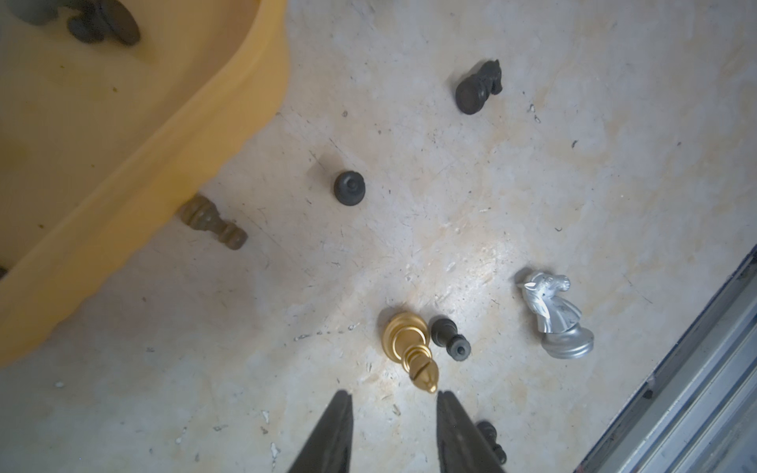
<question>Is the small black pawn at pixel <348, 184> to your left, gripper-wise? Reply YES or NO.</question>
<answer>YES</answer>
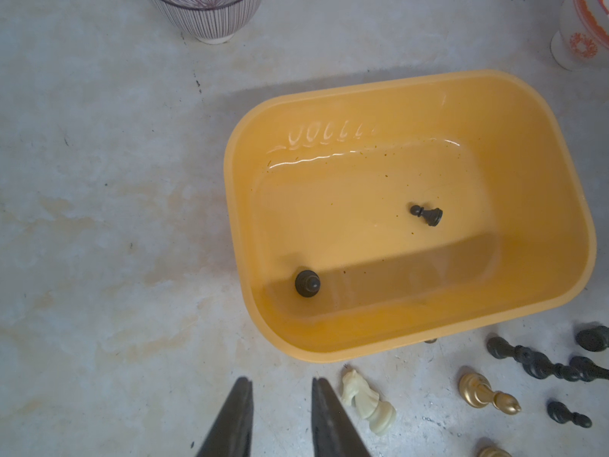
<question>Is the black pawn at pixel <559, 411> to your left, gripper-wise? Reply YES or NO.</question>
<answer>NO</answer>
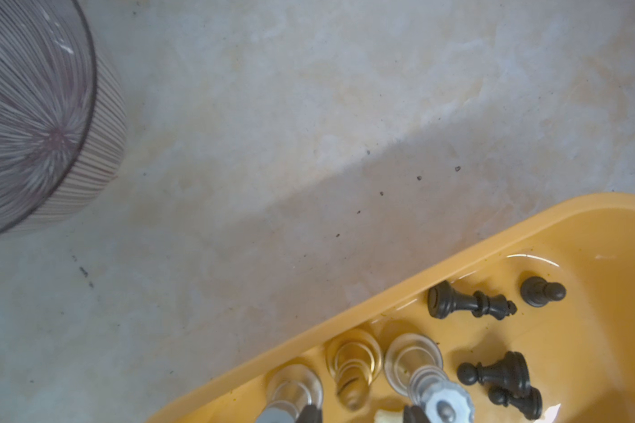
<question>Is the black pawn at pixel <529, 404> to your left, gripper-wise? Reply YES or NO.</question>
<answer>NO</answer>
